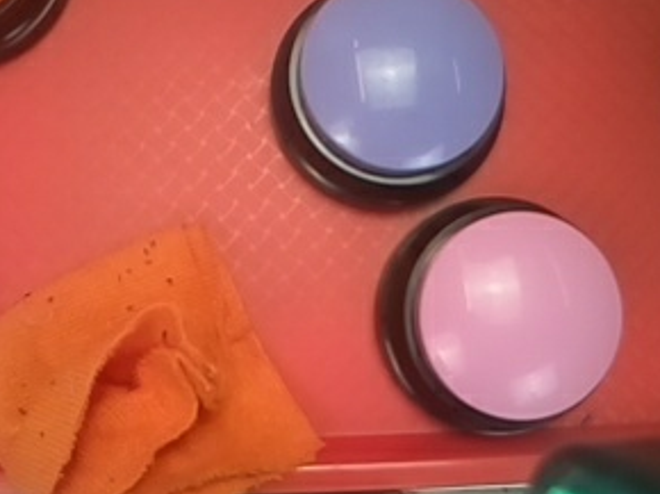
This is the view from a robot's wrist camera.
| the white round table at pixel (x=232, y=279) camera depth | white round table not visible |
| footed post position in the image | not in the image |
